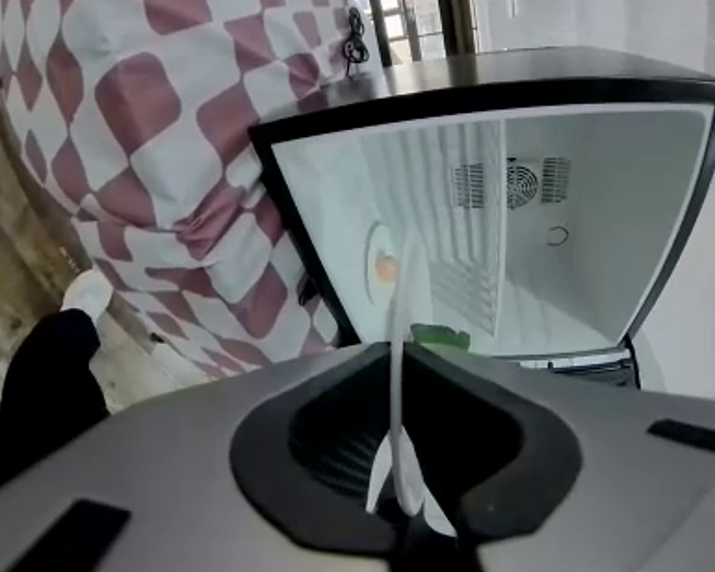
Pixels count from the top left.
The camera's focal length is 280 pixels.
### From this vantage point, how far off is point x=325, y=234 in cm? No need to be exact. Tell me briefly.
34 cm from the camera.

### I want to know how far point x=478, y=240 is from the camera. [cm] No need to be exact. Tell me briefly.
Estimated at 51 cm.

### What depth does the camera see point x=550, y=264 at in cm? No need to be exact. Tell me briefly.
That's 47 cm.

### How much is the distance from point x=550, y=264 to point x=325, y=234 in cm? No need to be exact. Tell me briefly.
About 43 cm, straight-line.

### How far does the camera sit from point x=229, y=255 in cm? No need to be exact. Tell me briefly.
About 27 cm.

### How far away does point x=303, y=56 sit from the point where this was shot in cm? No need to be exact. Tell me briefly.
It's about 32 cm away.

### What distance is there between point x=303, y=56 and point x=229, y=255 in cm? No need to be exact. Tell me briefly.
Looks like 31 cm.

